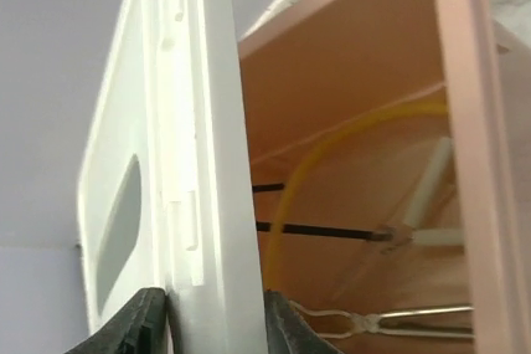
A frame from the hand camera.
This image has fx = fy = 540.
Where along the depth axis is the white lid, counting from the camera? [cm] A rough figure will do. Reply in plain English. -> The white lid lies at roughly 15 cm from the camera.
Is it a move to the right to line the TCP up with the white lid? Return a boolean. -> False
